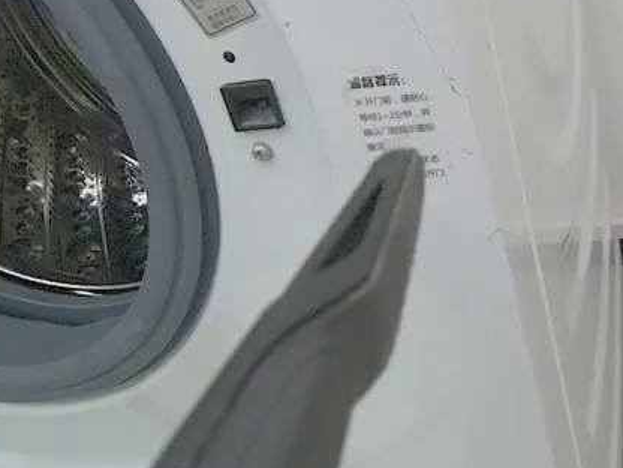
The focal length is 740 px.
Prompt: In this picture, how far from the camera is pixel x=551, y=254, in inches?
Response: 15.5

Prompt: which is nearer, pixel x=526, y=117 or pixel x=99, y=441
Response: pixel x=526, y=117

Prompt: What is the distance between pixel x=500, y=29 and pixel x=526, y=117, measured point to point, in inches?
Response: 2.3

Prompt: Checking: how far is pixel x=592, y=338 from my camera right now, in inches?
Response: 20.9

